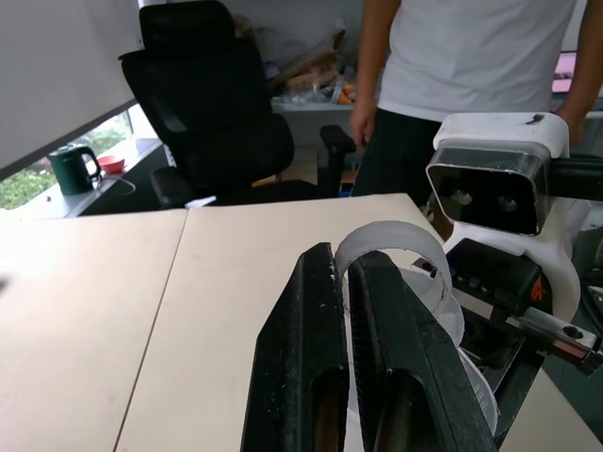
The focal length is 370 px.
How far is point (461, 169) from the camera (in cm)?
14.0
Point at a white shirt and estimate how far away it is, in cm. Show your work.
Position in the image: (465, 56)
Opposite edges: (387, 60), (557, 60)
Apparent size = 557 - 387 = 170 px
True size ≈ 37.6 cm
Depth = focal length · true size / apparent size = 370 · 37.6 / 170 = 81.8 cm
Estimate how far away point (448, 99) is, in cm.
84.3
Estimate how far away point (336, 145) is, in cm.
117.6
